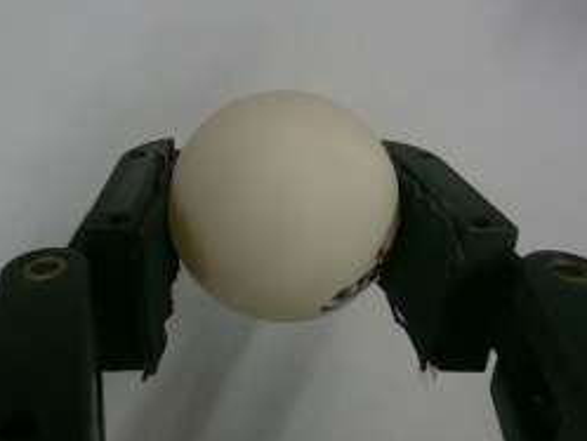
What's the actual width across the white ball near (286,182)?
Answer:
3.3 centimetres.
Report the depth value at the white ball near (286,182).
Answer:
6.9 centimetres.
